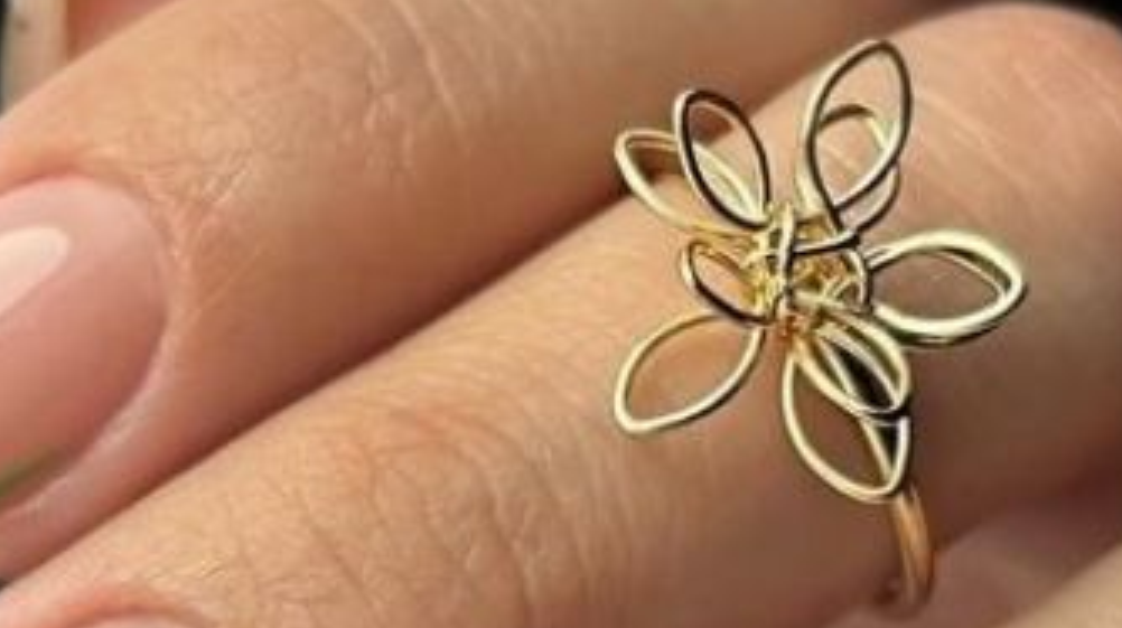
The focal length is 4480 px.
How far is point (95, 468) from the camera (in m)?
0.173
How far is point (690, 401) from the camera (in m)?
0.171
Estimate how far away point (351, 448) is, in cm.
16.9
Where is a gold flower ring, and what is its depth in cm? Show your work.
Pixel: (811, 283)
Edges: (730, 102), (912, 612)
Span in pixels = sqrt((912 - 730)^2 + (612 - 102)^2) = 542 px
Physical span ≈ 2.1 cm
Distance from the camera = focal length * physical span / span in pixels = 4480 * 2.1 / 542 = 17.4 cm
